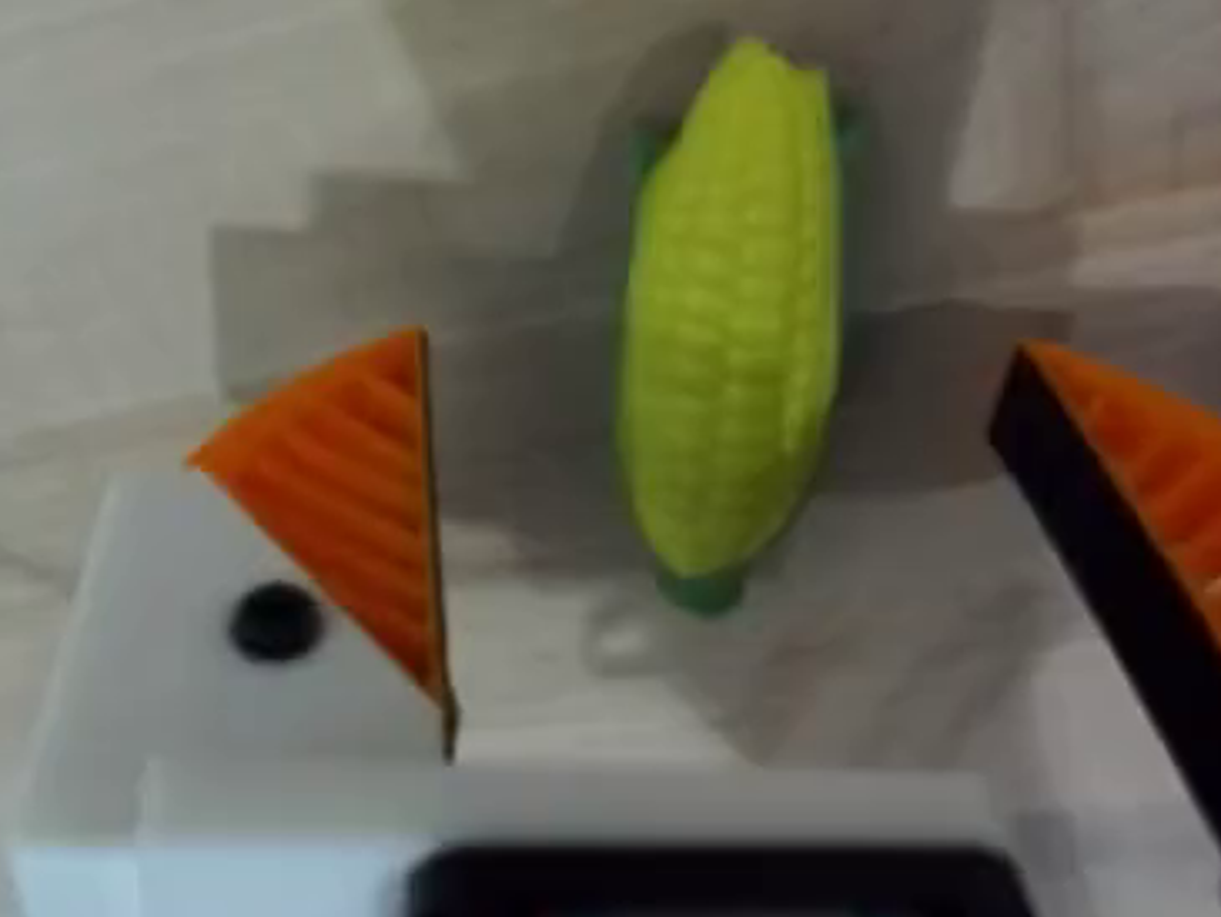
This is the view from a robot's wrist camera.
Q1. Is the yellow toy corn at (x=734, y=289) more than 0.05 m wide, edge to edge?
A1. no

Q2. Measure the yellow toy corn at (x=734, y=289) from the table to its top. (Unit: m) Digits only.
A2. 0.032

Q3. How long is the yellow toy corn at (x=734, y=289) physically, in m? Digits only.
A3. 0.095

